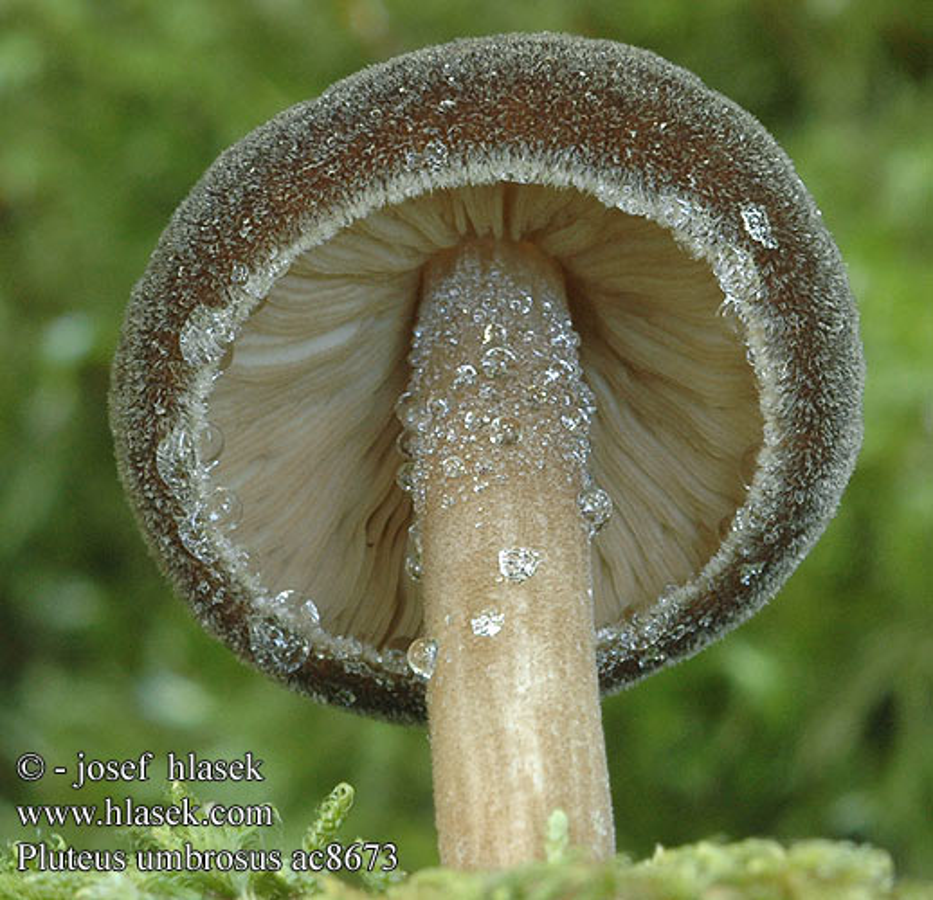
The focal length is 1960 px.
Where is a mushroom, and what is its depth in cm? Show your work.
Location: (494, 402)
Edge pixels: (364, 711), (631, 49)
Span in the image = √((631 - 364)² + (711 - 49)²) = 714 px
Physical span ≈ 4.1 cm
Distance from the camera = focal length · physical span / span in the image = 1960 · 4.1 / 714 = 11.3 cm
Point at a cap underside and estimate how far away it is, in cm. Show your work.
Location: (357, 384)
Edge pixels: (217, 432), (746, 368)
Span in the image = √((746 - 217)² + (432 - 368)²) = 533 px
Physical span ≈ 3.5 cm
Distance from the camera = focal length · physical span / span in the image = 1960 · 3.5 / 533 = 12.9 cm
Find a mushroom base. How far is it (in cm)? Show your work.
Location: (503, 555)
Edge pixels: (487, 242), (525, 857)
Span in the image = √((525 - 487)² + (857 - 242)²) = 616 px
Physical span ≈ 3.5 cm
Distance from the camera = focal length · physical span / span in the image = 1960 · 3.5 / 616 = 11.1 cm
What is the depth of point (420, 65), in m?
0.104
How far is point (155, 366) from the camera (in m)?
0.108
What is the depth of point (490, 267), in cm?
11.9
